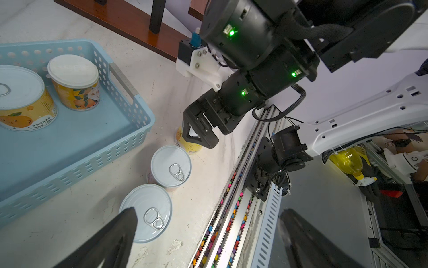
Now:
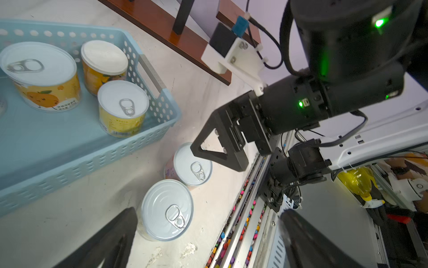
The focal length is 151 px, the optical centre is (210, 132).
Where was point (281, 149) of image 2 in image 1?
[268, 139]
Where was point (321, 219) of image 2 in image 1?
[311, 202]
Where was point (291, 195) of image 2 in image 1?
[279, 183]
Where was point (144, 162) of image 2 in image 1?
[126, 168]
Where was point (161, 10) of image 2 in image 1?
[137, 10]
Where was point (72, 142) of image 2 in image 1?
[52, 158]
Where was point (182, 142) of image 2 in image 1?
[162, 145]
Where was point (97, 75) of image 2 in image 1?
[67, 90]
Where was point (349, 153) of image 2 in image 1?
[323, 137]
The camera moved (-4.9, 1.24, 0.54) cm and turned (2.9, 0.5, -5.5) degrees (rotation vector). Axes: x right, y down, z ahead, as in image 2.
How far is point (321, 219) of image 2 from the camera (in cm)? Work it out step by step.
Match in image 1: (311, 202)
Lens distortion: small, but non-square pixels can throw off triangulation
Depth by eye ~ 47.2 cm
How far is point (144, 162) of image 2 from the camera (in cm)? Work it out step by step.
Match in image 1: (126, 168)
Lens distortion: small
Without the rotation = (126, 168) rotated by (-2.9, -0.5, 5.5) degrees = (120, 168)
Shift in x = 120 - 144 = -24 px
Pixels from centre = 120 - 210 = -90 px
Depth = (focal length * move right - pixels from centre * move ahead) / shift = (151 * (-4.9) - (-90) * 0.54) / (-24) = (-739.9 - (-48.6)) / (-24) = -691.3 / (-24) = 28.8 cm
